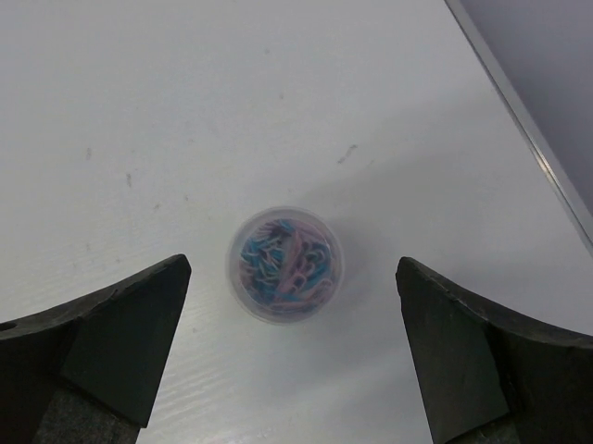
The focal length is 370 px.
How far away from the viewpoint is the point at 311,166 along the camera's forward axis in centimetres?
24.9

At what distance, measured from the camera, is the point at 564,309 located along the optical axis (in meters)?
0.23

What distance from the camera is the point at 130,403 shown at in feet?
0.33

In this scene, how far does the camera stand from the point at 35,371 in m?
0.07

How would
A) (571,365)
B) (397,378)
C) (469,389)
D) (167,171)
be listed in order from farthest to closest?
1. (167,171)
2. (397,378)
3. (469,389)
4. (571,365)

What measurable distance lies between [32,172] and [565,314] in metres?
0.36

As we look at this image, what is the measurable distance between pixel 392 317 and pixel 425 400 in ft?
0.36

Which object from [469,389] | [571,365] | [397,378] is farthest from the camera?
[397,378]

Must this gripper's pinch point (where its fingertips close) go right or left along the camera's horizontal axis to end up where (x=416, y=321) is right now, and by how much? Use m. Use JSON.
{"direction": "right", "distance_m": 0.043}

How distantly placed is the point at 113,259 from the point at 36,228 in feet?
0.19

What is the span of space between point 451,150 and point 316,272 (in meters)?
0.14

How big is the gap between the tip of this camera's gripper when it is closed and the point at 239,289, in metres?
0.05

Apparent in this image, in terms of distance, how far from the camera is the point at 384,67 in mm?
267

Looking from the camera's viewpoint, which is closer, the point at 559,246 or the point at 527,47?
the point at 559,246

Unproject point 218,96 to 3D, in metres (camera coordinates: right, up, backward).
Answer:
(-0.062, 0.089, -0.262)

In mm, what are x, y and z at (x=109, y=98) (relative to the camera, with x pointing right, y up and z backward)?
(-141, 89, -262)

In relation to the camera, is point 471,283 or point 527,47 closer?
point 471,283

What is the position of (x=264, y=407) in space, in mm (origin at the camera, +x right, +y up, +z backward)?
(-23, -110, -213)

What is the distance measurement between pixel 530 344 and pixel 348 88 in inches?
9.13

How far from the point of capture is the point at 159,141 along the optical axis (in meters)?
0.25

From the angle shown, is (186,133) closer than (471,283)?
No

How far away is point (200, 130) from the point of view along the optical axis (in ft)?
0.84

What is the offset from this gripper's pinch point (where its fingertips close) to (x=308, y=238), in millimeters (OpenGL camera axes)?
(7, 9, -44)

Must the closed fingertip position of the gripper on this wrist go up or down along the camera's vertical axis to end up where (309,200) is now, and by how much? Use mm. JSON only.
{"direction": "up", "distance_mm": 32}

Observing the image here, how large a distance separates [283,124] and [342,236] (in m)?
0.09

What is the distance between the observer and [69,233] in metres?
0.24

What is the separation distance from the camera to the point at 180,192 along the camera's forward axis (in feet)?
0.80
